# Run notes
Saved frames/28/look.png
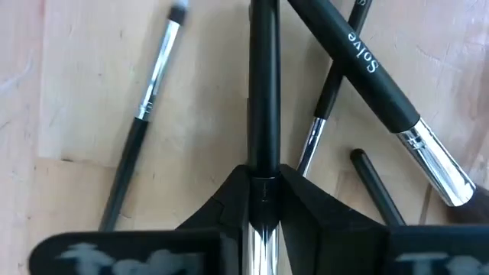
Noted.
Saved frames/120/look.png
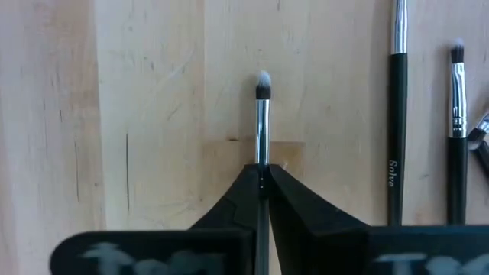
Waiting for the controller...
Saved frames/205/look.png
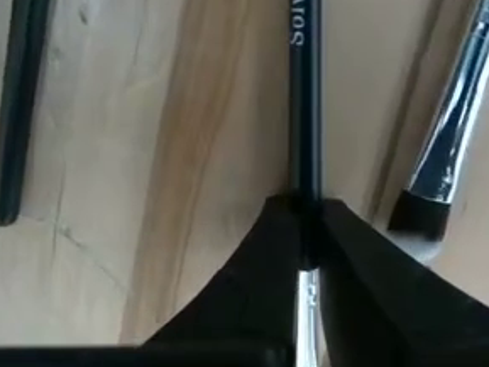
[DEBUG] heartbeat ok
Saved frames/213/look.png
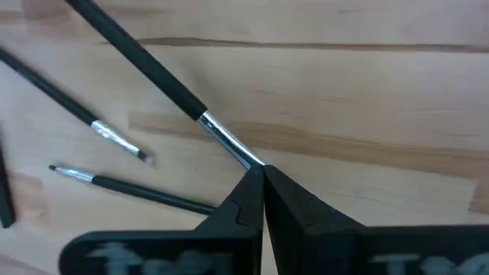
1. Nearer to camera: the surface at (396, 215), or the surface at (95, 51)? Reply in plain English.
The surface at (396, 215), I think.
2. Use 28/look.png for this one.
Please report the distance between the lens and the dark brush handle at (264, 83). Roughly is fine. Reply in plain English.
Maybe 0.09 metres.
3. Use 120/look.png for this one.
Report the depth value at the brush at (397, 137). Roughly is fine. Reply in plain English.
About 0.08 metres.
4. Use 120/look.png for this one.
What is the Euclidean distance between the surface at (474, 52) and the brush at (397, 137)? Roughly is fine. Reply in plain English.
I'd say 0.03 metres.
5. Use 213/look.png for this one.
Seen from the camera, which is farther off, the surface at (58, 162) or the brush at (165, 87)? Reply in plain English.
That would be the surface at (58, 162).
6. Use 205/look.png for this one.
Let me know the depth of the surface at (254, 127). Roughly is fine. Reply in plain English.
Around 0.09 metres.
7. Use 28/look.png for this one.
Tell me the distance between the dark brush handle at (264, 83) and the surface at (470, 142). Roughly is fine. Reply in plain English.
Estimated: 0.10 metres.
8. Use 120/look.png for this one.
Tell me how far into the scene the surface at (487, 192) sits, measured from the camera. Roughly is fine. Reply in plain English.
The surface at (487, 192) sits about 0.08 metres away.
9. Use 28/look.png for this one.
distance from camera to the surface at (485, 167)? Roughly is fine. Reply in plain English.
Maybe 0.11 metres.
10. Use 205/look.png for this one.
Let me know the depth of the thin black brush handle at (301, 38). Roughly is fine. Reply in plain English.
The depth is 0.08 metres.
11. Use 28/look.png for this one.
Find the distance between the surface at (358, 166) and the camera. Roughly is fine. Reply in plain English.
The surface at (358, 166) sits about 0.11 metres away.
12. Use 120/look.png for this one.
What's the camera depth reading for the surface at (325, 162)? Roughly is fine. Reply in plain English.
Maybe 0.08 metres.
